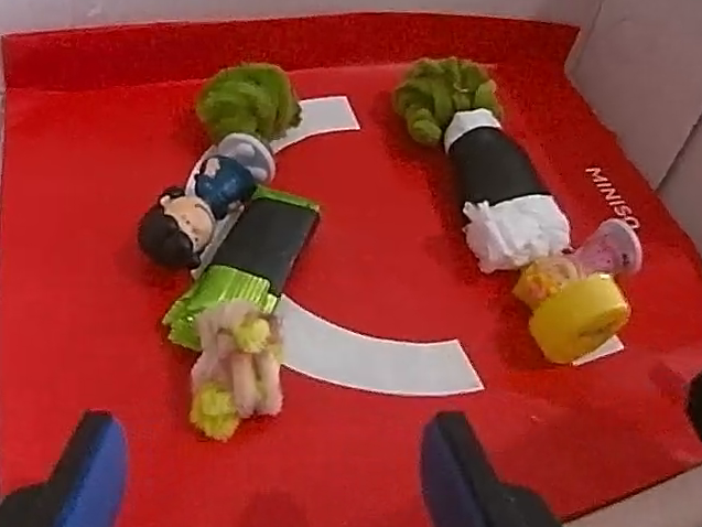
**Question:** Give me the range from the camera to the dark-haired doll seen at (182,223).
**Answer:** The range from the camera to the dark-haired doll seen at (182,223) is 19.1 cm.

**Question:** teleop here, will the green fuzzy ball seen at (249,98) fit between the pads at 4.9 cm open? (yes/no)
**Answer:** yes

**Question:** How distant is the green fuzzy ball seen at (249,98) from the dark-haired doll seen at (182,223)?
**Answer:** As the crow flies, the dark-haired doll seen at (182,223) to the green fuzzy ball seen at (249,98) is 5.6 cm.

